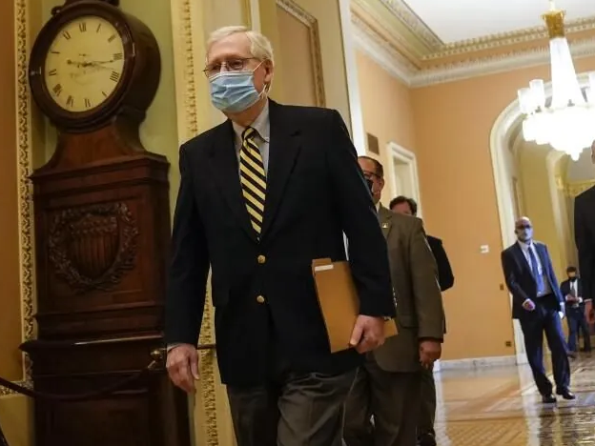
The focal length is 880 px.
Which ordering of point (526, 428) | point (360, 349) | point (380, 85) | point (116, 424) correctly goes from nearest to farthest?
point (360, 349) → point (116, 424) → point (526, 428) → point (380, 85)

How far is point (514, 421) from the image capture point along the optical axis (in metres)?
6.35

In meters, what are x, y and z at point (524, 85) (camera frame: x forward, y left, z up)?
(12.82, -3.29, 2.00)

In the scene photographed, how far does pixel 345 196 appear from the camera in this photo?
82.1 inches

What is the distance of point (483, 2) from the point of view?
1134cm

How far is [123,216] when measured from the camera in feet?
14.9

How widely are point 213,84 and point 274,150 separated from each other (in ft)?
0.74

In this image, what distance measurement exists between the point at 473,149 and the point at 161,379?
9.24m

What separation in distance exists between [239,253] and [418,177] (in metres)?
10.9

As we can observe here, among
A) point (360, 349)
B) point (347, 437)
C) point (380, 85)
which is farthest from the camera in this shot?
point (380, 85)

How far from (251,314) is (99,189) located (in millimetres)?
2787

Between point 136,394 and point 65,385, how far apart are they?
0.43m

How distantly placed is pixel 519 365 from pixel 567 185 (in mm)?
5878

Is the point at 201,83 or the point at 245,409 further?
the point at 201,83

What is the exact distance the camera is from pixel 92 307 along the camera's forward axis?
15.0 ft

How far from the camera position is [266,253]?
204 centimetres

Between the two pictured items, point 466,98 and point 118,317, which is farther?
point 466,98

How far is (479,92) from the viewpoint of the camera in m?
12.9

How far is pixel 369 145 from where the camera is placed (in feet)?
35.1

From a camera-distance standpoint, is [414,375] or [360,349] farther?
[414,375]

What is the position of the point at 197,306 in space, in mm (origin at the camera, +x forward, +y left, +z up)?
(2192, 249, -207)

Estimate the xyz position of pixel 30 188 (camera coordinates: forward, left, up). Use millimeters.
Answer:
(4855, 1493, 194)

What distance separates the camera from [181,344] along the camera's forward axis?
2127mm
